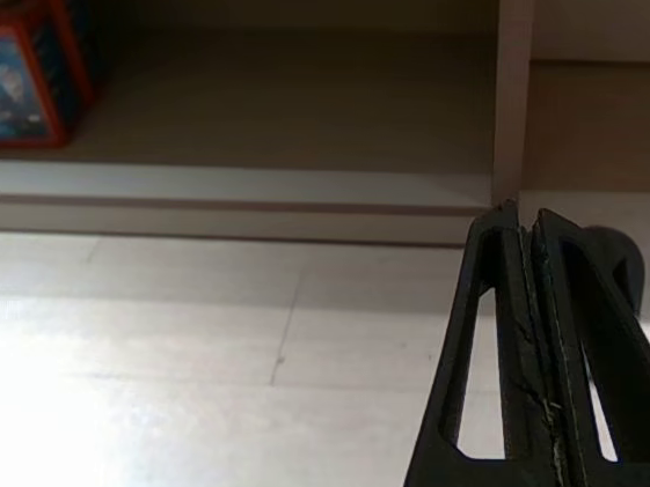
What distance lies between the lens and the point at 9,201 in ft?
3.809

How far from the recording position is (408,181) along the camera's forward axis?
42.09 inches

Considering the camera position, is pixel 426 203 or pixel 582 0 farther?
pixel 582 0

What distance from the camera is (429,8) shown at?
4.390 feet

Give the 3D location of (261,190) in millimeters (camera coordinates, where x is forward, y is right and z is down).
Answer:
(1095, -85, -75)

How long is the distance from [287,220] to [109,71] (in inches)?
19.06

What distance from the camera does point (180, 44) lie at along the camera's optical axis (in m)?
1.404

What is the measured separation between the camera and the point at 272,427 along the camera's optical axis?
0.888m

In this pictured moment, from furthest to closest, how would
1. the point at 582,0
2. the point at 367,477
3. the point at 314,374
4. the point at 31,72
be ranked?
the point at 582,0, the point at 31,72, the point at 314,374, the point at 367,477

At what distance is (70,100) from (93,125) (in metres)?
0.048

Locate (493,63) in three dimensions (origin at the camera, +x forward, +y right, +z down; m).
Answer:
(1.260, 0.288, -0.311)

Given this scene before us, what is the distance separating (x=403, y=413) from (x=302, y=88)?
61.3cm

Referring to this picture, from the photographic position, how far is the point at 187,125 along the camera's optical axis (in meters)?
1.227

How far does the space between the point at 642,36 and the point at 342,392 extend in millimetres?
904

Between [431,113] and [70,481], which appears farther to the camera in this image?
[431,113]

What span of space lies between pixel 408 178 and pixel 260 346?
1.029ft

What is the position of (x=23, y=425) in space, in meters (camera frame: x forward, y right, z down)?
(0.942, -0.342, 0.212)

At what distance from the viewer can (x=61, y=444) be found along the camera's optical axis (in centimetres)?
91.4

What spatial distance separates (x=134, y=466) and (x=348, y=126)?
57.8 centimetres

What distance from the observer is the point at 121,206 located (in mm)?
1125

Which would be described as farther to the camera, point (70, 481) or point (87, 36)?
point (87, 36)

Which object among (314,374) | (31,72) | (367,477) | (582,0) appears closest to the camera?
(367,477)

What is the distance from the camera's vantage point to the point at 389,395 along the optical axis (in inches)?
35.39
